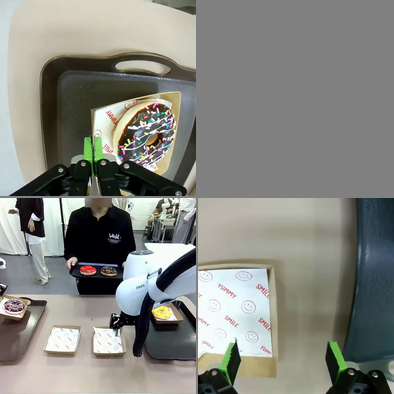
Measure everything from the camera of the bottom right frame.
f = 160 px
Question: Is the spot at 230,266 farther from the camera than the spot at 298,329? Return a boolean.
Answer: False

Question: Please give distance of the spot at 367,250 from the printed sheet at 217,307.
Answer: 195 millimeters.

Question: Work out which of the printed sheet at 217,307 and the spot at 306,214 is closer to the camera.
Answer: The spot at 306,214.

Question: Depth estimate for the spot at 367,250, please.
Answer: 170 millimeters.

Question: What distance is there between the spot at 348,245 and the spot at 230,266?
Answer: 137 millimeters.

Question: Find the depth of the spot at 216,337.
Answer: 202 millimeters.

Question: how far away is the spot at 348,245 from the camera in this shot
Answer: 173 millimeters.

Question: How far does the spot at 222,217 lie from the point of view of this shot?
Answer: 155 millimeters.

